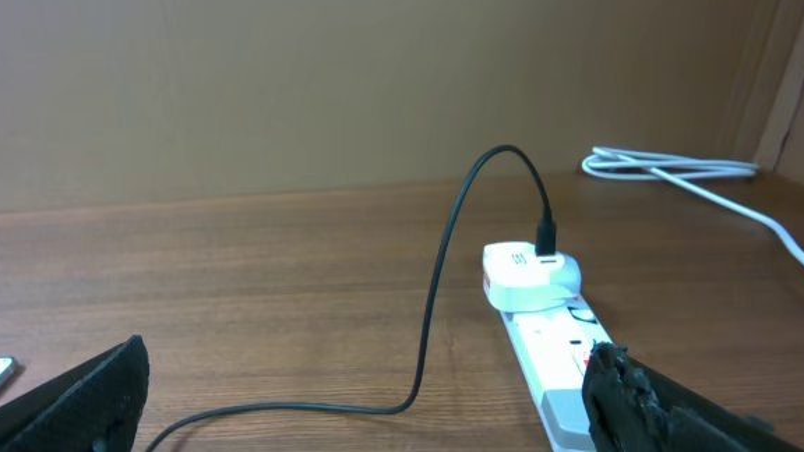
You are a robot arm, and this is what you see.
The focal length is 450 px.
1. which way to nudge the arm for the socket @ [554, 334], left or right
Right for the socket @ [554, 334].
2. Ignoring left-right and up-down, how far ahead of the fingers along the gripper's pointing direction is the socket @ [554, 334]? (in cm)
Roughly 17.9cm ahead of the tips.
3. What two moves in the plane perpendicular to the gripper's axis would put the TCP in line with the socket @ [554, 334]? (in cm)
Move the gripper 13.1cm to the right and 14.7cm down.
